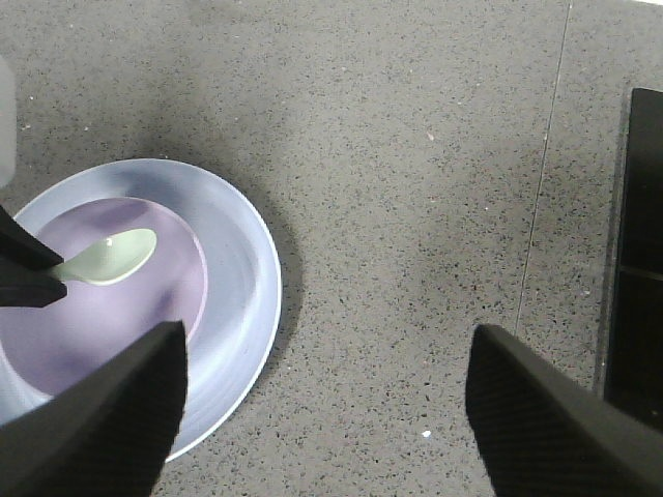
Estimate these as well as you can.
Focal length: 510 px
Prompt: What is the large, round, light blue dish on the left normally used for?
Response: Holding or serving food

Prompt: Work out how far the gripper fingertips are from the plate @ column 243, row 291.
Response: 26.3 centimetres

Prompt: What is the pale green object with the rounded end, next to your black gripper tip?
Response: A spoon

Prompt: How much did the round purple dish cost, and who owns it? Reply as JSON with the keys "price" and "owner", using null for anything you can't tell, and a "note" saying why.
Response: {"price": null, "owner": null, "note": "I can't tell the price or the owner from a photo."}

